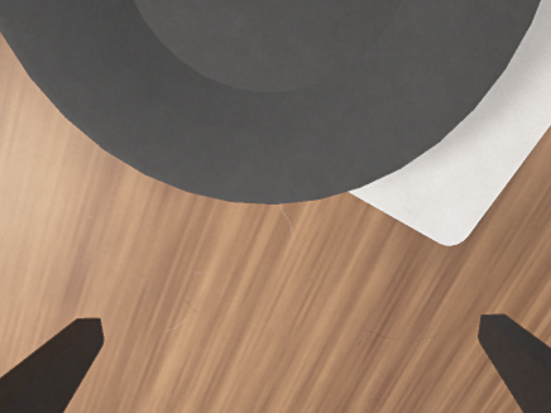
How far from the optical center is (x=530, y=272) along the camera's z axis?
0.575ft

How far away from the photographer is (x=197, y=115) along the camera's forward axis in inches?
5.55

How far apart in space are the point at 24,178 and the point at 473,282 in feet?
0.669

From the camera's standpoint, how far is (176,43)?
0.457ft

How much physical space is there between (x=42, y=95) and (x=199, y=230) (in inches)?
3.21

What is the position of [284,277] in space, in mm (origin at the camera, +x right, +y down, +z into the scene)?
(4, 33, 175)

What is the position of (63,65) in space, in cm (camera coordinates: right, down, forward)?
(-7.2, -4.8, 12.9)

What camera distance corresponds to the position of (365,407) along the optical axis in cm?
19.7

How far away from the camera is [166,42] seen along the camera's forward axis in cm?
13.9

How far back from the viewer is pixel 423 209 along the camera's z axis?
163 millimetres

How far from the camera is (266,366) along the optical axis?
18.9 centimetres

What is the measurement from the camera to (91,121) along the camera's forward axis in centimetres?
13.2

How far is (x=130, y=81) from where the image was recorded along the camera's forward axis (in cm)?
13.6

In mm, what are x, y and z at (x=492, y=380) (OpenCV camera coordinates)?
(111, 89, 193)
